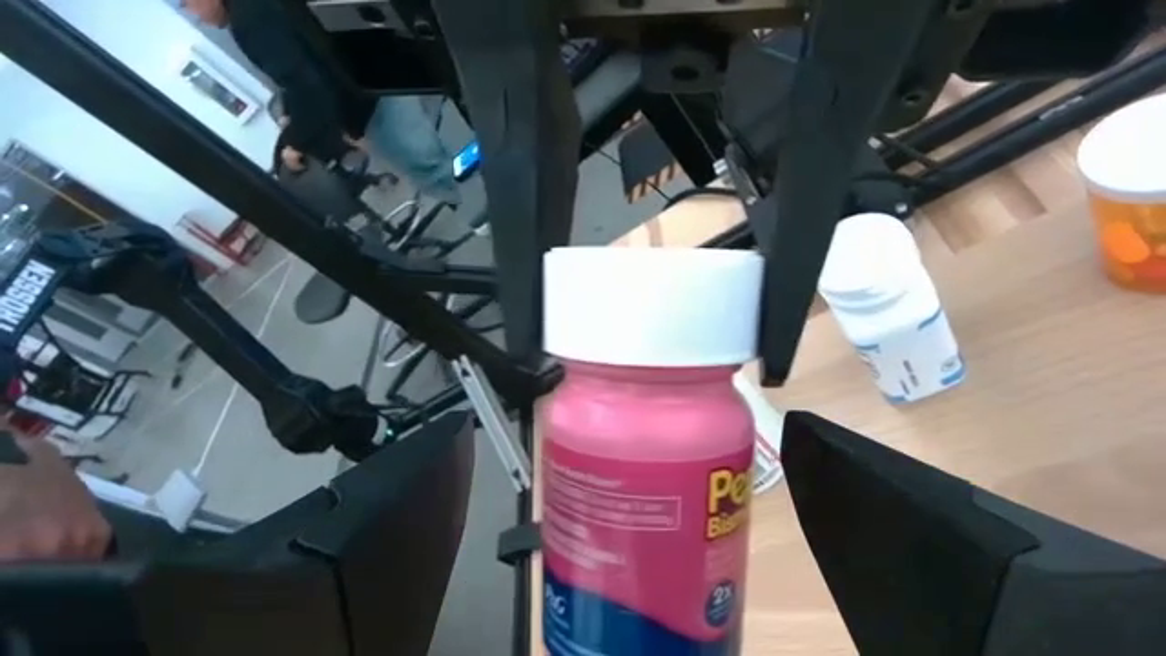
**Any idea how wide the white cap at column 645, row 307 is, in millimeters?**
Just about 17 mm.

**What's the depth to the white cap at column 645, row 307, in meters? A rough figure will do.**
0.09 m from the camera.

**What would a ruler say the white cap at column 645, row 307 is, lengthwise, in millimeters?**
About 35 mm, I think.

